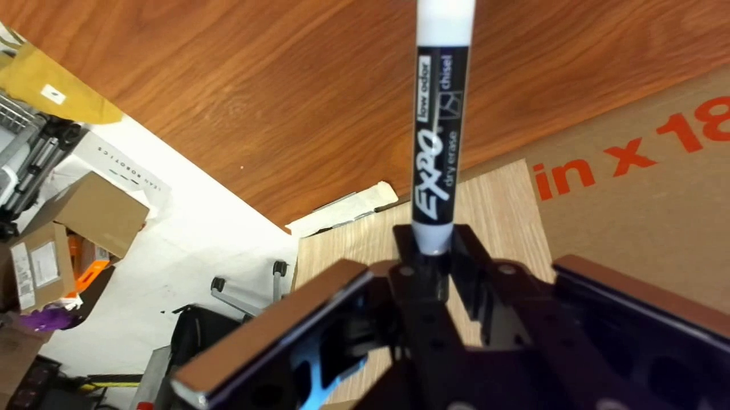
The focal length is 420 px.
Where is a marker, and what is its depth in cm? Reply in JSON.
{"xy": [445, 23], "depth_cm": 12.0}
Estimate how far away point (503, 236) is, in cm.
28.3
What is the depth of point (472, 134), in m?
0.30
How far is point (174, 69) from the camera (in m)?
0.28
